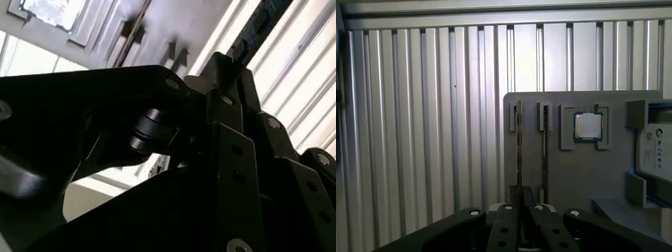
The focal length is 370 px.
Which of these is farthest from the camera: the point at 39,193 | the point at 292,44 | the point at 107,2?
the point at 292,44

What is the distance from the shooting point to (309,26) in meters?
0.26

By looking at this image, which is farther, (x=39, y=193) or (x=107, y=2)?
(x=107, y=2)

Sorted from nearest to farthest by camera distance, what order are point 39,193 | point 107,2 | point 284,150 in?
point 39,193 → point 284,150 → point 107,2

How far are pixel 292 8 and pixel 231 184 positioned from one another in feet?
0.70

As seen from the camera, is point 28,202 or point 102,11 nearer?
point 28,202

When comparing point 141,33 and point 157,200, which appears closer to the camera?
point 157,200

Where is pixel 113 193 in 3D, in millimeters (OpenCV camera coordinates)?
(-52, 65, 373)

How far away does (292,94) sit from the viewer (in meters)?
0.30

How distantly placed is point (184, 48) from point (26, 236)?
21.7cm

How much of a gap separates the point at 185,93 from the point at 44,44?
19.5cm

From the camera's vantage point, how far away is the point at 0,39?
0.28 metres

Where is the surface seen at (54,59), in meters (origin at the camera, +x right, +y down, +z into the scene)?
(-0.087, -0.051, 0.288)

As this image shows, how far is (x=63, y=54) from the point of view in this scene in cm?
27.8

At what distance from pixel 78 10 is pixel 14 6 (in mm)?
43

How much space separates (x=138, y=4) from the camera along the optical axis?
25.2 centimetres

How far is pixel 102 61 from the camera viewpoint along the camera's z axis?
0.909 feet

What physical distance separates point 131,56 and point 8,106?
18.4cm

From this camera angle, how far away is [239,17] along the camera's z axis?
0.852ft

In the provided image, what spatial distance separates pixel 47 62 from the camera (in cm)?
29.0

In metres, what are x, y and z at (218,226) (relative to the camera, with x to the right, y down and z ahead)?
(0.009, 0.018, 0.067)

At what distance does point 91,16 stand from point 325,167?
19.2 cm

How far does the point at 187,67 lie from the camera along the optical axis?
0.28m
